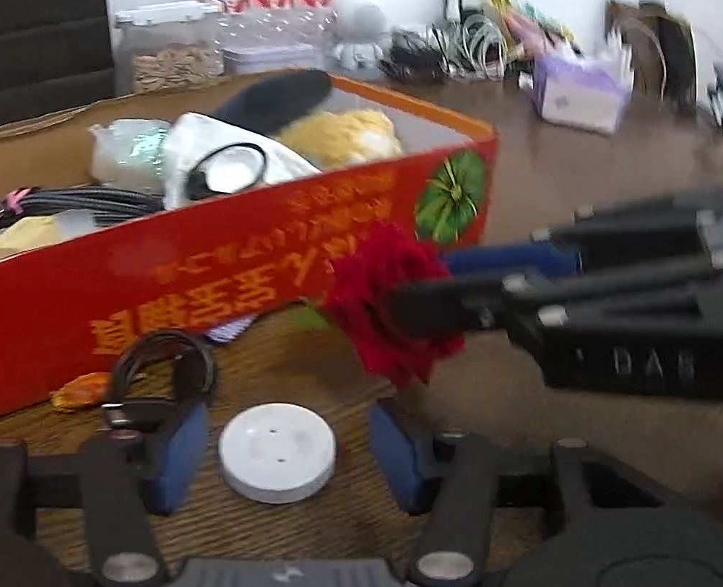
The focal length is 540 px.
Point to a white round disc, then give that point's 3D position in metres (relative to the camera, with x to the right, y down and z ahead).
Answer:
(277, 460), at (-0.027, 0.057, 0.175)

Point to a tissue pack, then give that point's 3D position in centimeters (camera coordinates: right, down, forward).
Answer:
(583, 92), at (27.0, -23.4, 57.3)

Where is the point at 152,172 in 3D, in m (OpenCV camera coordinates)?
(-0.128, -0.075, 0.310)

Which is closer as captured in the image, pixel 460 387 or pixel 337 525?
pixel 337 525

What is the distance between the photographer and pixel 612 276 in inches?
5.20

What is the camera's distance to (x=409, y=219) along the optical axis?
27.6 centimetres

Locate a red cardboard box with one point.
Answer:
(178, 301)

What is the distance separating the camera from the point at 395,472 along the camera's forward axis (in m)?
0.117

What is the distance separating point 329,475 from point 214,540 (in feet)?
0.149

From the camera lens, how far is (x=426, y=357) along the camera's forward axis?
195mm

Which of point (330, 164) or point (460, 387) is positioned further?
point (330, 164)

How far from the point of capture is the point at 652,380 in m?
0.109

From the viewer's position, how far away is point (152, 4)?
0.592 metres

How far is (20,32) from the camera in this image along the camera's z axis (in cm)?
43.6

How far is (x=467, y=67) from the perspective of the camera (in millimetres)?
796

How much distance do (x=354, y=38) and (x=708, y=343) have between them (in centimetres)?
73.3

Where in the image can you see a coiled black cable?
(164,366)

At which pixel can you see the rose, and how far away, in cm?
[373, 318], 19.2 cm

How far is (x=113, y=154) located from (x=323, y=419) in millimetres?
227

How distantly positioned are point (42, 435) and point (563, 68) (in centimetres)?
63.1

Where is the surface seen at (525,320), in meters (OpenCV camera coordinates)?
(0.045, 0.008, 0.141)

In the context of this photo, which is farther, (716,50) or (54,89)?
(716,50)
